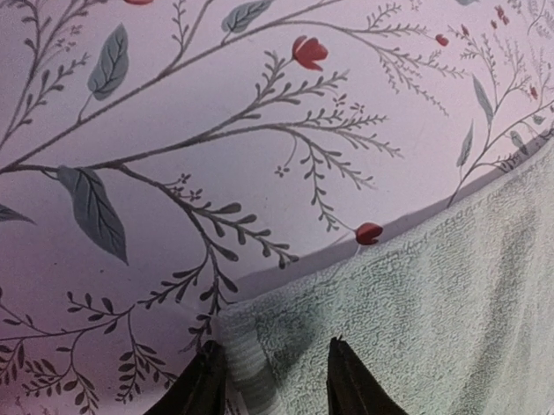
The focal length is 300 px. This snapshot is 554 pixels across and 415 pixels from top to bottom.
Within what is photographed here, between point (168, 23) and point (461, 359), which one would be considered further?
point (461, 359)

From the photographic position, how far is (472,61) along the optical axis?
0.130 meters

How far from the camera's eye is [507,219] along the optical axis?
128mm

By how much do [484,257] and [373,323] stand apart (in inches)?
2.80

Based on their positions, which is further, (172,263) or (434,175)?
(434,175)

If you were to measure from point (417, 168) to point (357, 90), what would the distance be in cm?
4.1

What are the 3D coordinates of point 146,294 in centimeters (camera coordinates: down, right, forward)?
(3.0, -4.4, 9.3)

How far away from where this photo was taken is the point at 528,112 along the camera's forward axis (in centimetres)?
14.3

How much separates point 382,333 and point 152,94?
4.97 inches

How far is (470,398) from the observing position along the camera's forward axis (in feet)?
0.409

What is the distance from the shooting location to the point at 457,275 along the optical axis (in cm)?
12.0

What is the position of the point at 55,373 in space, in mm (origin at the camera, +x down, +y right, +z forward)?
(65, -86, 83)

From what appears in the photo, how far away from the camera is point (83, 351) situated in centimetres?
8.7

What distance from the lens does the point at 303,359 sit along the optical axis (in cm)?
10.2

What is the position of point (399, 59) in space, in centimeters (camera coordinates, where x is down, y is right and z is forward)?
(-6.7, 5.5, 11.7)

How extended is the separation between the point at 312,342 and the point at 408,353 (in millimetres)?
49

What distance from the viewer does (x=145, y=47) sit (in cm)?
9.2

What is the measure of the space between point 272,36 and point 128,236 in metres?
0.091

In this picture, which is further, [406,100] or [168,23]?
[406,100]

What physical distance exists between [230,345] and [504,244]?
0.471 feet

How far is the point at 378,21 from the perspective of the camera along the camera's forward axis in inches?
4.52
